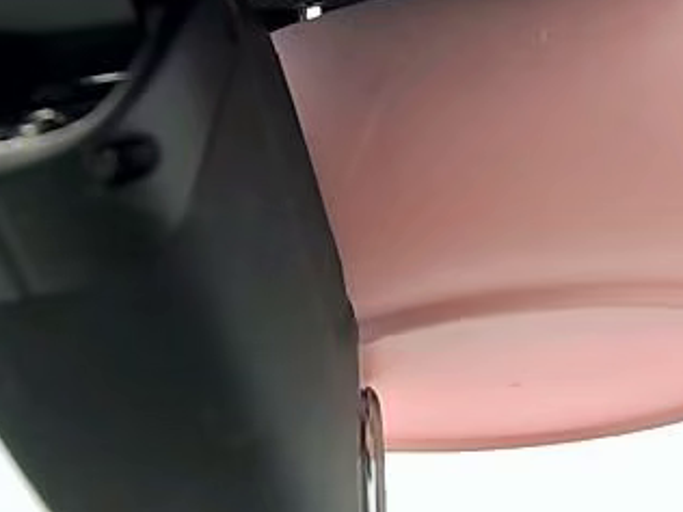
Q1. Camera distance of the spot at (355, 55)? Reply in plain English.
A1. Seen from the camera, the spot at (355, 55) lies at a depth of 8.4 cm.

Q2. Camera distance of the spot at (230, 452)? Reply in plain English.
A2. Seen from the camera, the spot at (230, 452) lies at a depth of 6.7 cm.

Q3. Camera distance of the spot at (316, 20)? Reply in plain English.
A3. Seen from the camera, the spot at (316, 20) lies at a depth of 8.5 cm.

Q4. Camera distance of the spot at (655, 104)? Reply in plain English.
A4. Seen from the camera, the spot at (655, 104) lies at a depth of 8.1 cm.

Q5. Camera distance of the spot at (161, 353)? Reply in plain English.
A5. Seen from the camera, the spot at (161, 353) lies at a depth of 5.9 cm.

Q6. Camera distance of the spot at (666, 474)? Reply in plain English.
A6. Seen from the camera, the spot at (666, 474) lies at a depth of 39.6 cm.

